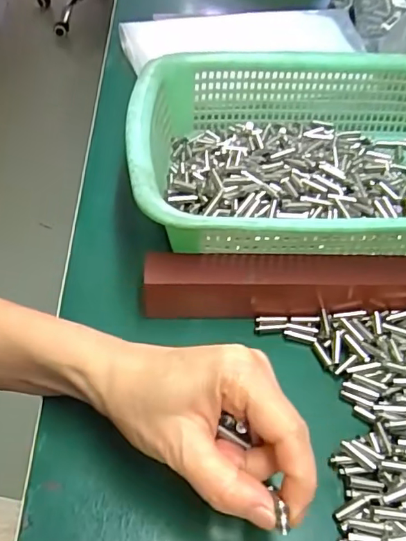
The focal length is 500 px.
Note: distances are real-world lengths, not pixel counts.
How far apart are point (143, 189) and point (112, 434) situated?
145 mm

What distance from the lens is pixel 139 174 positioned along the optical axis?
1.027 ft

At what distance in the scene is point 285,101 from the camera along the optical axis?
1.514 feet

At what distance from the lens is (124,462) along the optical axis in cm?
27.8

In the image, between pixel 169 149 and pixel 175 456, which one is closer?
pixel 175 456

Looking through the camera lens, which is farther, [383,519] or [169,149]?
[169,149]

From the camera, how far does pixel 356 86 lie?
0.452 metres

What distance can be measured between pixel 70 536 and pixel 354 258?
23.6cm

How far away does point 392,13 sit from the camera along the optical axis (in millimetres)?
590

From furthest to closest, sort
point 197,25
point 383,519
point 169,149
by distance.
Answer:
1. point 197,25
2. point 169,149
3. point 383,519

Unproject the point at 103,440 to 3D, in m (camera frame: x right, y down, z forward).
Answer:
(-0.057, 0.098, 0.278)

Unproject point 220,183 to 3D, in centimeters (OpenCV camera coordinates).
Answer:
(1.3, -6.1, 36.3)

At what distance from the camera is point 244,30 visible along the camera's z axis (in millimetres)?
602

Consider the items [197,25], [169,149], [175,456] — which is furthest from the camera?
[197,25]

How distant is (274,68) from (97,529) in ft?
1.256

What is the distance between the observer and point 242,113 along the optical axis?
46.6cm

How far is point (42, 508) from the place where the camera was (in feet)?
0.801

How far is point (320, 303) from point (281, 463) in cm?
16.0

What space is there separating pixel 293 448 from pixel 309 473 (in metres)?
0.012

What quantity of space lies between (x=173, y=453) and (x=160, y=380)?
32 millimetres

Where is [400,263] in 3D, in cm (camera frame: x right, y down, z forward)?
(13.2, -0.3, 33.1)

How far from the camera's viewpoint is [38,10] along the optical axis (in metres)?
2.549
